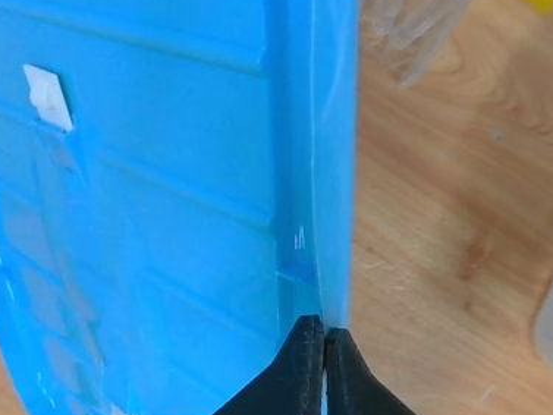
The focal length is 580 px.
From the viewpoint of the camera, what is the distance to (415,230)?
36.6 cm

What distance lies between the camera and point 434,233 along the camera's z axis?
1.200 feet

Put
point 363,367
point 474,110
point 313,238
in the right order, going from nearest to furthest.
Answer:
point 363,367 < point 313,238 < point 474,110

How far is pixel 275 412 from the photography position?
8.6 centimetres

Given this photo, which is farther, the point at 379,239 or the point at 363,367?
the point at 379,239

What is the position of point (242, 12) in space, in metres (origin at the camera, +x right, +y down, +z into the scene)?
(-0.007, -0.040, 0.124)

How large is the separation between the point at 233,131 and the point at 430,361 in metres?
0.285

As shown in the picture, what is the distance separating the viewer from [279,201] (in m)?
0.136

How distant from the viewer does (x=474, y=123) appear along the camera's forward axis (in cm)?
36.1

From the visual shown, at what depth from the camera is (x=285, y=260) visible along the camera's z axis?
14.2 cm

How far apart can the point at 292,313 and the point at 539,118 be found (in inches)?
11.04

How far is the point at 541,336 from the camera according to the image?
0.351 m

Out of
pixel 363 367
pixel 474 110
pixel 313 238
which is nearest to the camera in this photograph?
pixel 363 367

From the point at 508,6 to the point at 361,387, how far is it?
1.081 feet

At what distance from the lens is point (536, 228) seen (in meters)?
0.364

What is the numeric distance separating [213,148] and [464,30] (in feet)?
0.881

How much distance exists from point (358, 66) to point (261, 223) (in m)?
0.243

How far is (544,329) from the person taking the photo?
13.69 inches

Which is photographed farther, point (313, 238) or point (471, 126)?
point (471, 126)

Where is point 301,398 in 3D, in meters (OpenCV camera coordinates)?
(0.004, 0.031, 0.092)

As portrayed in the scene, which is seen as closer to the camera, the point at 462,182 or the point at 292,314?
the point at 292,314

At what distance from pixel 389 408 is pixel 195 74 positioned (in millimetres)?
90

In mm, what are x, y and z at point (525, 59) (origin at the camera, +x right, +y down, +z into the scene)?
(157, -93, 358)
